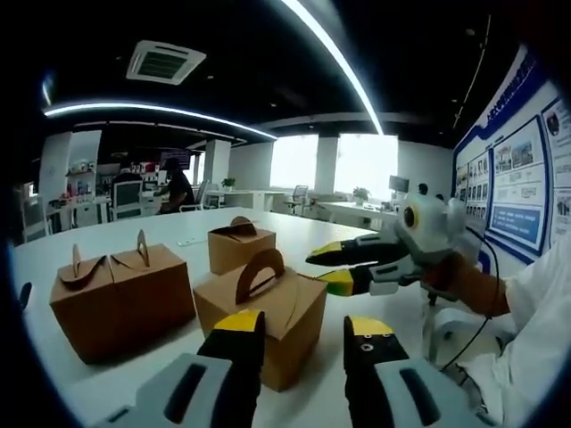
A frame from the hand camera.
Looking at this photo, what's the depth of the spot at <382, 126>? Answer in a sentence.
=> The distance from the camera to the spot at <382, 126> is 3.47 m.
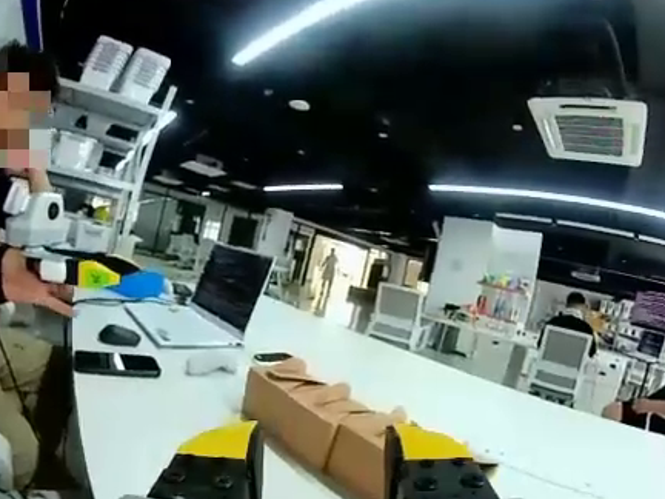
Looking at this photo, what's the depth of the spot at <496, 68>? Answer in a sentence.
=> The distance from the camera to the spot at <496, 68> is 1.95 m.
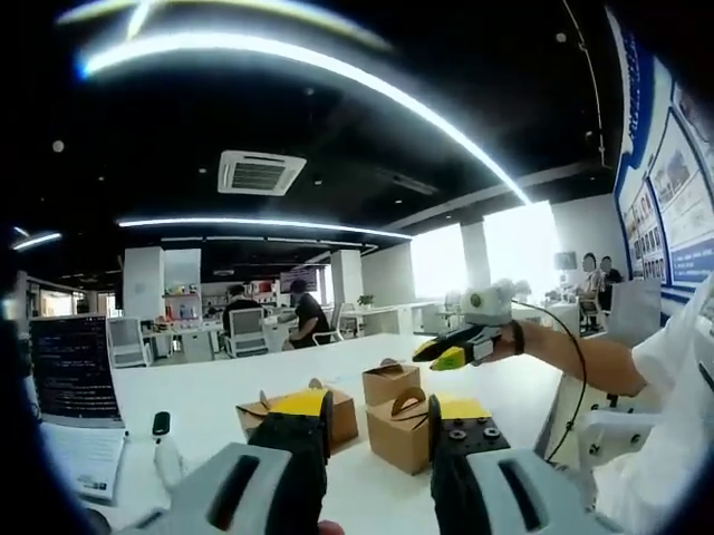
Looking at this photo, what's the depth of the spot at <393, 482>? Answer in a sentence.
=> The distance from the camera to the spot at <393, 482> is 0.24 m.
